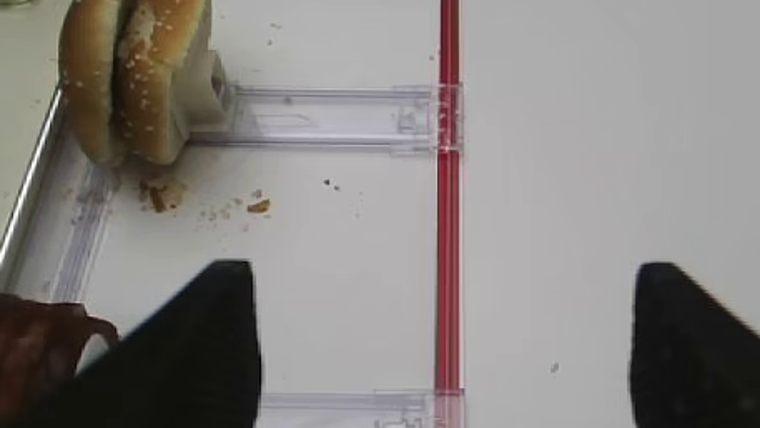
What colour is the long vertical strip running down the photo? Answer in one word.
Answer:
Red
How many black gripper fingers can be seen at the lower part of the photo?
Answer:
There are two black gripper fingers.
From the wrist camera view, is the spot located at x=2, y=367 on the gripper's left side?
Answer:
Yes
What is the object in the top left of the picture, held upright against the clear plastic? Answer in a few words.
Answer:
A sesame seed bun
